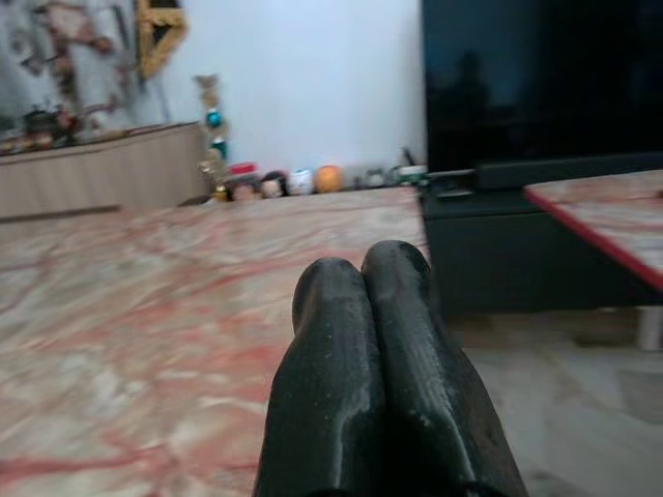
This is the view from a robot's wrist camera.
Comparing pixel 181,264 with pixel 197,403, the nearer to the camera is pixel 197,403.
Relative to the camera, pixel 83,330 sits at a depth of 0.475 m.
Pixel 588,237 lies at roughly 0.576 m from the camera.
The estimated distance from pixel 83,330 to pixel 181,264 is 0.185 m.
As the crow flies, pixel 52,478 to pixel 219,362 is 0.142 m.
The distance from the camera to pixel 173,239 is 0.768 m.
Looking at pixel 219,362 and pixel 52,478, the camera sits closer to pixel 52,478.
